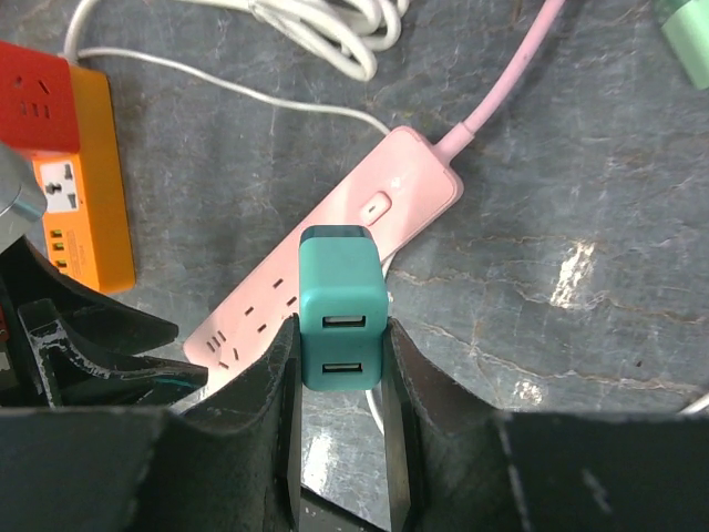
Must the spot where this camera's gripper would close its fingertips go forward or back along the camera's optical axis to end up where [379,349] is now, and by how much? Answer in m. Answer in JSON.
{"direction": "back", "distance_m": 0.020}

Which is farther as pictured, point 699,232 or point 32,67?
point 32,67

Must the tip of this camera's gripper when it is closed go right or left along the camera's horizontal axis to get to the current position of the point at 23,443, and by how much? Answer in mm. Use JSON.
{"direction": "left", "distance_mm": 23}

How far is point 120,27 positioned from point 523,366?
1.111 feet

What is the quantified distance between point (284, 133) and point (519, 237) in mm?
148

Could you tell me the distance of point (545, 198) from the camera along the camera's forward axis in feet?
0.70

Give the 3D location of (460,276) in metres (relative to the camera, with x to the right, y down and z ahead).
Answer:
(0.058, 0.005, 0.235)

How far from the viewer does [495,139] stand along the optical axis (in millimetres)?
218

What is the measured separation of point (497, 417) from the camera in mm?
34

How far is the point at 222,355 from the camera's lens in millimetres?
269

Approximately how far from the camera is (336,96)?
245mm

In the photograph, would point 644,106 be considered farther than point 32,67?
No

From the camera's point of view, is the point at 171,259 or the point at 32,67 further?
the point at 171,259

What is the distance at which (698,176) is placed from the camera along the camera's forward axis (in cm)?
18.9

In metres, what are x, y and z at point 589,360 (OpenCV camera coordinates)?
(0.120, 0.047, 0.217)

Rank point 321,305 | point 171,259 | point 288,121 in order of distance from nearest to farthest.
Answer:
point 321,305 → point 288,121 → point 171,259

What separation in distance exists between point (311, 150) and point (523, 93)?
4.64 inches

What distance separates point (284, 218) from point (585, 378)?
19.0cm

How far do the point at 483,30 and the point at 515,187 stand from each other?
0.08 meters

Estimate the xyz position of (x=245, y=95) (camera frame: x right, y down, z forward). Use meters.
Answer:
(-0.066, -0.106, 0.267)

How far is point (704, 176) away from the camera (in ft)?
0.62

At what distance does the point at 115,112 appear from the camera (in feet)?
1.01

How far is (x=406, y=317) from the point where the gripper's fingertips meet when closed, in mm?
107

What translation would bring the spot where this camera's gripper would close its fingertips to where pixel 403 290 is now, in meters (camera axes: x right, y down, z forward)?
(0.031, -0.007, 0.099)

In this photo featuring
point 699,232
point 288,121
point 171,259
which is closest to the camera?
point 699,232

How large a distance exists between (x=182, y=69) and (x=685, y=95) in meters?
0.28

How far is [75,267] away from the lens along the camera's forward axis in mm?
304
